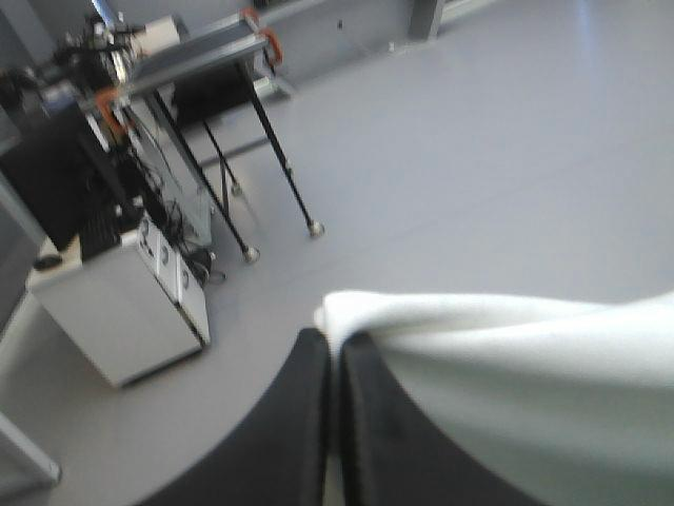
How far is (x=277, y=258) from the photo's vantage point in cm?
247.8

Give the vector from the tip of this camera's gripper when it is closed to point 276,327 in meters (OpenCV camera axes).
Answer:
(-0.224, 0.365, 1.941)

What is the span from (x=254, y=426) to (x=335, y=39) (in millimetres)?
4785

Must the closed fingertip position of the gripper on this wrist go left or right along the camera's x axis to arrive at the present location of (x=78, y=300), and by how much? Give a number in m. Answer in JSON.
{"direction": "left", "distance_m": 0.865}

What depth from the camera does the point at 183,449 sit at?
171.5 cm

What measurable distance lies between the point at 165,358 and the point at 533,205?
62.42 inches

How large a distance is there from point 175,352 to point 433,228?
1.169 meters

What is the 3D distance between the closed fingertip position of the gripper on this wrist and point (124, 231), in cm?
183.7

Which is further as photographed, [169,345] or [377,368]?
[169,345]

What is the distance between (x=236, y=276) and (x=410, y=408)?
2.443 m

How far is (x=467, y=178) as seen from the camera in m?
2.497

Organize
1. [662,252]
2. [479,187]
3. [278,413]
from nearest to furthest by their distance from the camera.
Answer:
[278,413] → [662,252] → [479,187]

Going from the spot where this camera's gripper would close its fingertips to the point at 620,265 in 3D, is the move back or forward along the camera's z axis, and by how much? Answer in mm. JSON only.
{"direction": "forward", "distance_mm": 1599}

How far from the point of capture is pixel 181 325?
1.938 metres

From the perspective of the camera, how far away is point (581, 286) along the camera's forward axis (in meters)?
1.703

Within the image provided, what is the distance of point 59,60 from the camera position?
2.412 metres

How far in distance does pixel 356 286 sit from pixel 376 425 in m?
2.038

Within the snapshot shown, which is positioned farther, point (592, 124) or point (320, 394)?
point (592, 124)

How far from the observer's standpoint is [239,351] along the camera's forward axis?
2019 millimetres

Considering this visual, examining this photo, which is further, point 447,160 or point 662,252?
point 447,160

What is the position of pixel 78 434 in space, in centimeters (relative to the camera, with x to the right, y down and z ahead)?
(-93.9, 76.9, 194.6)

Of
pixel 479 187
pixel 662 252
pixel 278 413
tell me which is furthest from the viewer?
pixel 479 187

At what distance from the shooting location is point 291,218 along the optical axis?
2764 mm

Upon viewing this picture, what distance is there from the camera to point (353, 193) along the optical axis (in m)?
2.770

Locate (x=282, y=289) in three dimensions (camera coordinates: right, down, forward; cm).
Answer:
(-21.7, 27.1, 226.2)

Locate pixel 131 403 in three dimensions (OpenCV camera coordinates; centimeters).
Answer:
(-76.2, 66.7, 198.7)

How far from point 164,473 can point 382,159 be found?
6.395ft
